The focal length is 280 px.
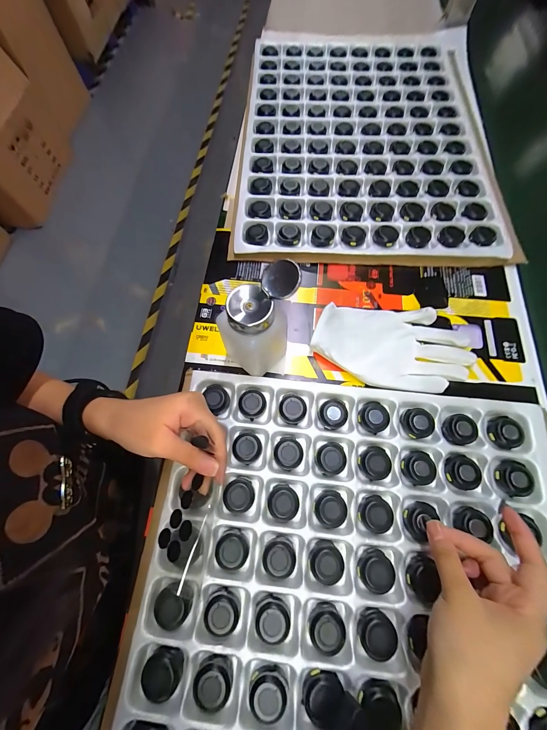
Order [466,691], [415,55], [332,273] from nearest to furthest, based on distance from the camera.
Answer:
[466,691]
[332,273]
[415,55]

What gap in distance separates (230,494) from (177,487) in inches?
1.99

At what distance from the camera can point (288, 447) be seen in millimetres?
270

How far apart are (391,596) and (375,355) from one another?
0.723ft

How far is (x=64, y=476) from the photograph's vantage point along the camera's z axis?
19.7 centimetres

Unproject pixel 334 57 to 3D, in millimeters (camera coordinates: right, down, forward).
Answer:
(112, -560, 504)

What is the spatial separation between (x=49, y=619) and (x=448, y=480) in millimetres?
319

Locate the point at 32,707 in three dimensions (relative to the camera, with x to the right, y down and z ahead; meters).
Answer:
(-0.128, 0.183, 0.147)

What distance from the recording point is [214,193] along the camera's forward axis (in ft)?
4.555

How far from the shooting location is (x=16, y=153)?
1352mm

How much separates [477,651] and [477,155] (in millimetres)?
573

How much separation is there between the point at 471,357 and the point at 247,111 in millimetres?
519

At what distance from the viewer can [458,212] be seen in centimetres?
37.5

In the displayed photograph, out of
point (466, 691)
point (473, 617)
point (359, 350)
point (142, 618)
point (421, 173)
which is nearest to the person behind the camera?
point (466, 691)

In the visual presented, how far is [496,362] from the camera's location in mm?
312

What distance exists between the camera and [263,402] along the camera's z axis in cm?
29.0

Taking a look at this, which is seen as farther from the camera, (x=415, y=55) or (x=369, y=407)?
(x=415, y=55)

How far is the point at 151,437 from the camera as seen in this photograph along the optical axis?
221 millimetres

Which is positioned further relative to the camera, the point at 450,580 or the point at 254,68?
the point at 254,68

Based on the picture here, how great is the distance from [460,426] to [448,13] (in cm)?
79.4

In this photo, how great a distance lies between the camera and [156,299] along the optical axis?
50.46 inches

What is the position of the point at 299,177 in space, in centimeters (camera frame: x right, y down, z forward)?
(3.8, -27.4, 40.4)

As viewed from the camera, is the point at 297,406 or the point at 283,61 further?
the point at 283,61
